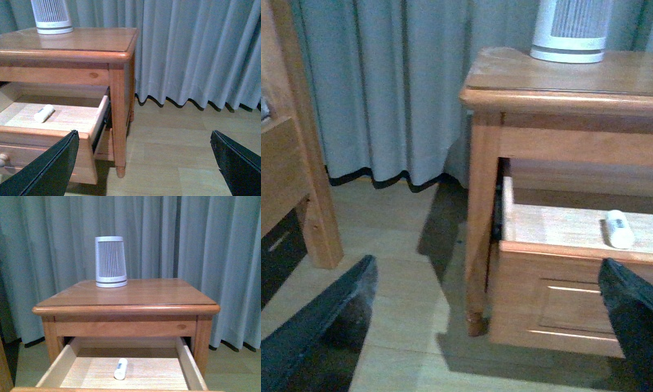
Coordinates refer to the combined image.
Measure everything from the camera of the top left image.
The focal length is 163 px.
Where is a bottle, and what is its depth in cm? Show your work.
Location: (44, 113)
Edge pixels: (36, 120), (52, 106)
Span in the image = √((52 - 36)² + (120 - 106)²) = 21 px
Physical span ≈ 5.8 cm
Distance = focal length · physical span / span in the image = 163 · 5.8 / 21 = 45.0 cm
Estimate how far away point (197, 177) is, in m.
0.646
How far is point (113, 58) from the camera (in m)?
0.365
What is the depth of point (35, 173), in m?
0.065
